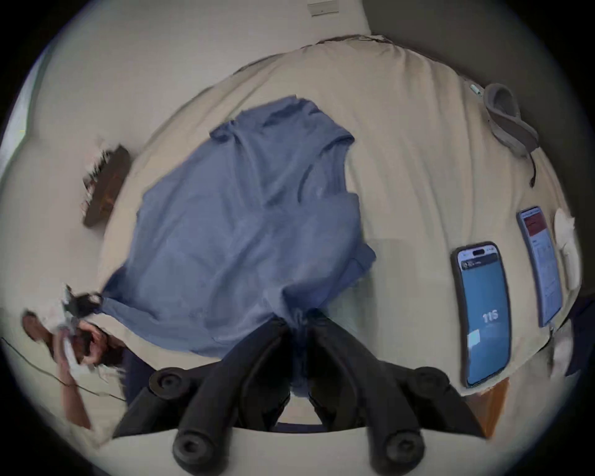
estimated depth of pixel x=316, y=115: 26.8 cm.
estimated depth of pixel x=199, y=107: 65.5 cm.
camera depth of pixel x=215, y=310: 20.8 cm.
camera distance difference pixel x=200, y=243 vs pixel x=332, y=198: 5.8 cm.
lens-to-pixel x=175, y=184 distance: 38.3 cm.
